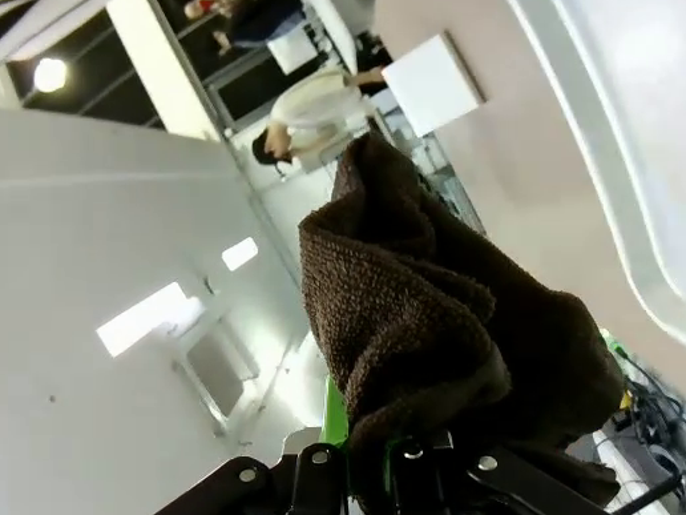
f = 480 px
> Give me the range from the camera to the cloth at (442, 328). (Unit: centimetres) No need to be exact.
11
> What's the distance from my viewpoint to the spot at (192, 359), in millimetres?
3116
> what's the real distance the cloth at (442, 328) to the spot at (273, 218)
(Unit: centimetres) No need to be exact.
579
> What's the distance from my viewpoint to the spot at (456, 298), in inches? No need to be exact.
5
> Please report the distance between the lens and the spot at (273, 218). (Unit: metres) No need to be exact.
5.82
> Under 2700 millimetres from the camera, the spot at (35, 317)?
Yes.
